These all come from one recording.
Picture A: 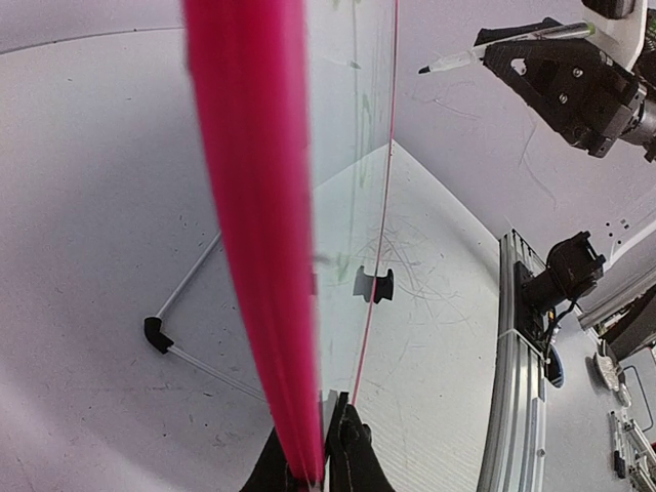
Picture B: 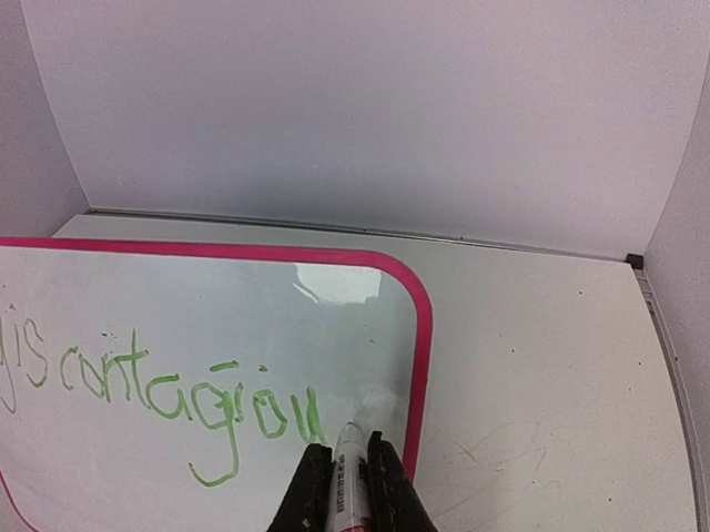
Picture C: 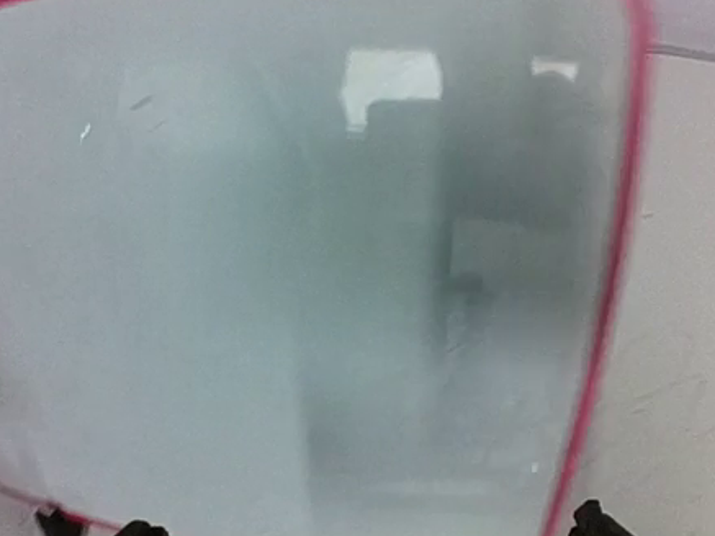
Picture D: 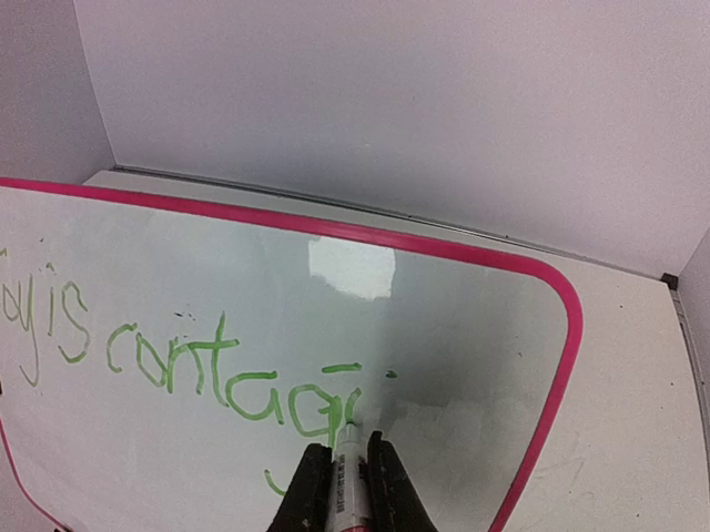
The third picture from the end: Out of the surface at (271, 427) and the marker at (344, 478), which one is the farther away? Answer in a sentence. Given the surface at (271, 427) and the marker at (344, 478), the farther one from the lens is the surface at (271, 427).
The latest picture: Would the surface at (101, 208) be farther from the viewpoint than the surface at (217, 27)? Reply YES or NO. NO
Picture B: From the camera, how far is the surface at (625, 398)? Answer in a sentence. From the lens, the surface at (625, 398) is about 32.2 cm away.
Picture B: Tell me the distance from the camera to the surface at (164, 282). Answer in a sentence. The surface at (164, 282) appears at a camera distance of 15.6 cm.
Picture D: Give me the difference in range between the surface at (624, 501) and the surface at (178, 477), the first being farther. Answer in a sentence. The camera's distance to the surface at (624, 501) is greater than its distance to the surface at (178, 477) by 8.7 cm.
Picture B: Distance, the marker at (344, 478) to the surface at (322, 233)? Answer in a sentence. The direct distance between the marker at (344, 478) and the surface at (322, 233) works out to 52.7 cm.
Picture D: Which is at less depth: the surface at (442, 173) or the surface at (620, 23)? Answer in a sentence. Between the surface at (442, 173) and the surface at (620, 23), the lens is nearest to the surface at (620, 23).
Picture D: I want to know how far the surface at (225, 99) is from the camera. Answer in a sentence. From the look of it, the surface at (225, 99) is 56.8 cm from the camera.
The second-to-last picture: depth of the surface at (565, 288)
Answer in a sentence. The distance between the lens and the surface at (565, 288) is 16.2 cm.
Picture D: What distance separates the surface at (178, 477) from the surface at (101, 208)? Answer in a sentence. The straight-line distance between the surface at (178, 477) and the surface at (101, 208) is 13.6 cm.
